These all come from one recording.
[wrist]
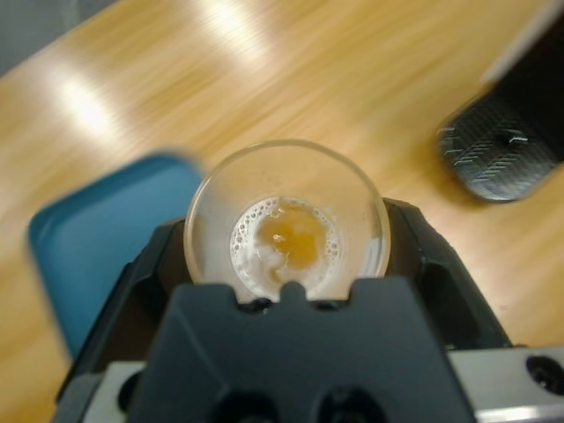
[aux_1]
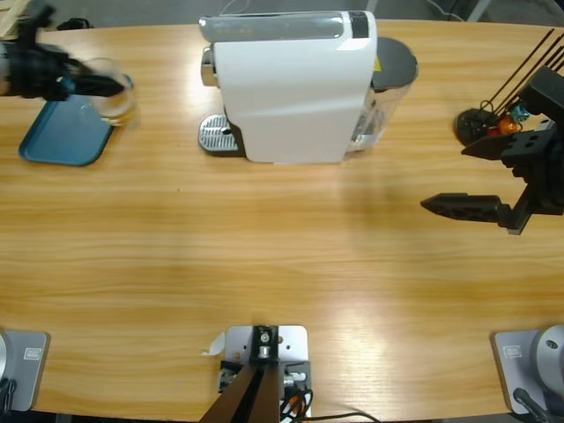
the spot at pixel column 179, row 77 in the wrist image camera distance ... 25.7 centimeters
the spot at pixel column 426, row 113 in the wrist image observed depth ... 24.0 centimeters
